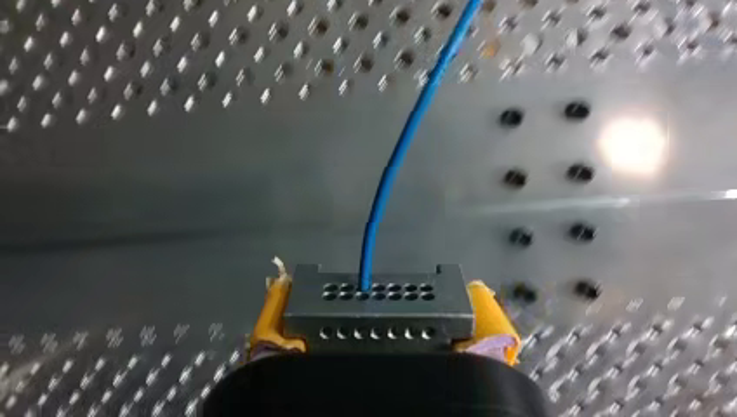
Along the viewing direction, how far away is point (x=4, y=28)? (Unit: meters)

Around 0.271 m.

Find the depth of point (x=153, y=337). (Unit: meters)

Around 0.293 m.

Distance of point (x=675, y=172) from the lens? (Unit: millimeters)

Around 252 mm.

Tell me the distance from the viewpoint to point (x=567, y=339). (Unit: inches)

Around 10.7 in.

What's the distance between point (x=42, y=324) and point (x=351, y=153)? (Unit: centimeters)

Around 20.2 cm.

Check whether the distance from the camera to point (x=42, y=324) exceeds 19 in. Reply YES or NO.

NO.

